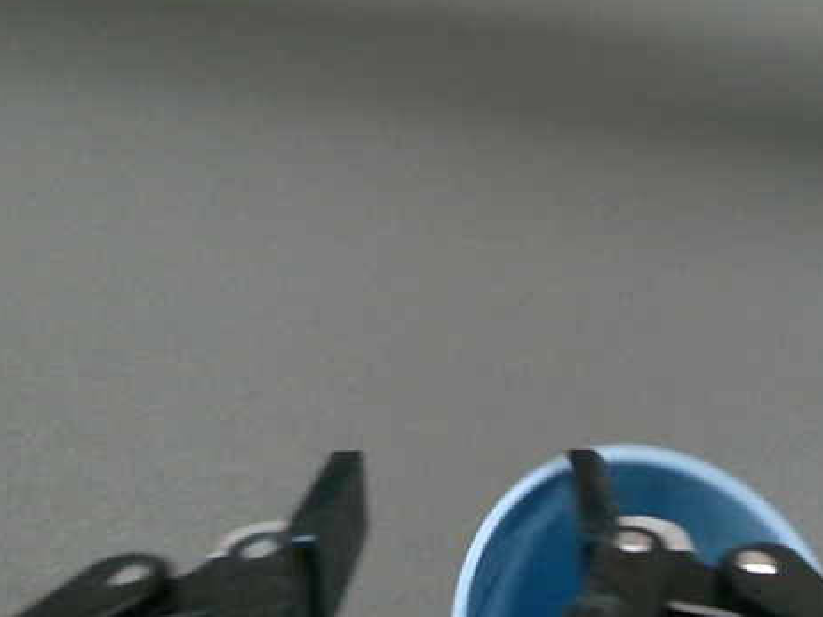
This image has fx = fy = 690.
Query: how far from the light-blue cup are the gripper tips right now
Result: 1.8 cm
